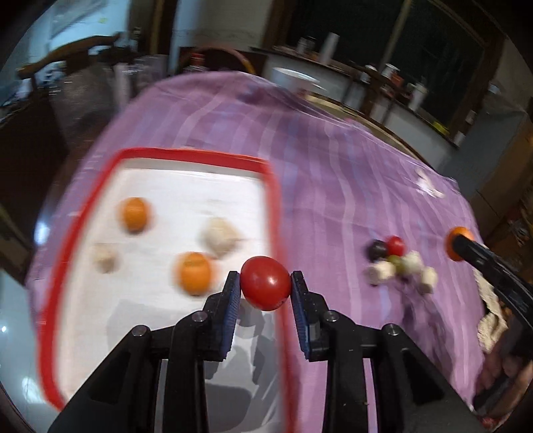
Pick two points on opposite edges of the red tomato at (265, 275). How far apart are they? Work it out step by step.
True span ≈ 3.4 cm
Edges: (265, 256), (265, 311)
Span in the image = 311 - 256 = 55 px
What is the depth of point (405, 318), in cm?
18.2
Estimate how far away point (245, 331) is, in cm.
15.1
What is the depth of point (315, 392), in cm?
12.6
